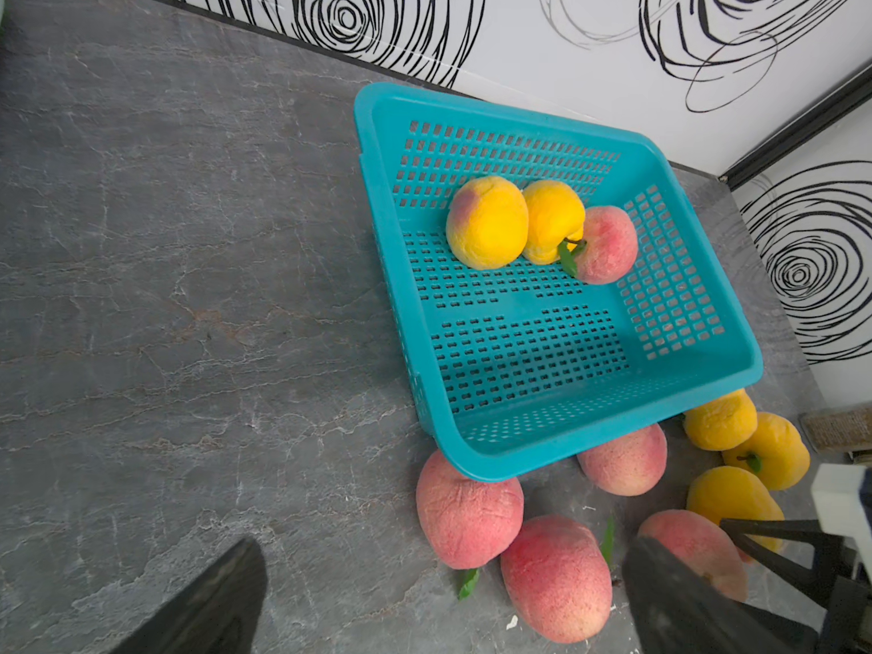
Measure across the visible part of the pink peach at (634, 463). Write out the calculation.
Actual span: about 6.4 cm
Opposite edges: (592, 481), (666, 450)
Span in pixels = sqrt((666 - 592)^2 + (481 - 450)^2) = 80 px
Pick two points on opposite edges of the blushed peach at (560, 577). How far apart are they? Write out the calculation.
Actual span: about 6.8 cm
Opposite edges: (511, 601), (603, 558)
Span in pixels = sqrt((603 - 511)^2 + (601 - 558)^2) = 102 px
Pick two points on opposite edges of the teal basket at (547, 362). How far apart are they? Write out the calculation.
Actual span: about 26.3 cm
Opposite edges: (479, 101), (610, 439)
Span in pixels = sqrt((610 - 479)^2 + (439 - 101)^2) = 362 px
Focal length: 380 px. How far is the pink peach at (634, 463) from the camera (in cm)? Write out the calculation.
Distance from the camera = focal length * actual span / span in pixels = 380 * 6.4 / 80 = 30.4 cm
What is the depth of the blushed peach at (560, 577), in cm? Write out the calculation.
Distance from the camera = focal length * actual span / span in pixels = 380 * 6.8 / 102 = 25.3 cm
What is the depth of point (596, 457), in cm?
32.2
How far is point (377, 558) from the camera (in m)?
0.265
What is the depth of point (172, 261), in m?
0.275
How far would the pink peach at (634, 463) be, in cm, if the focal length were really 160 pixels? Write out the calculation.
Distance from the camera = focal length * actual span / span in pixels = 160 * 6.4 / 80 = 12.8 cm
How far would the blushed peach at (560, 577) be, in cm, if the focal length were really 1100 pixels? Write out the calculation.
Distance from the camera = focal length * actual span / span in pixels = 1100 * 6.8 / 102 = 73.3 cm
